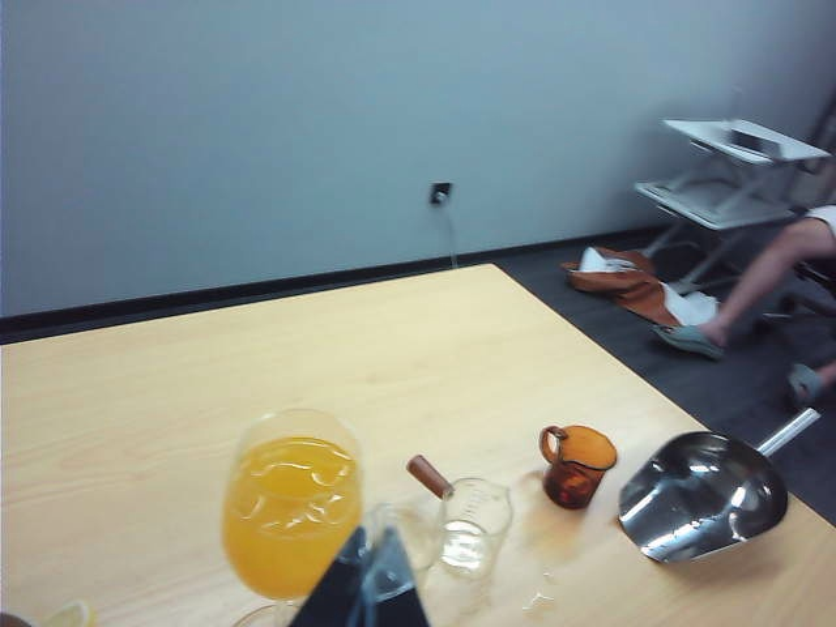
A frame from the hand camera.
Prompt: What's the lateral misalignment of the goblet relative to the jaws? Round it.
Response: My estimate is 6 cm to the left.

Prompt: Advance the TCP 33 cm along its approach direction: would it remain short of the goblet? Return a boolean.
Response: false

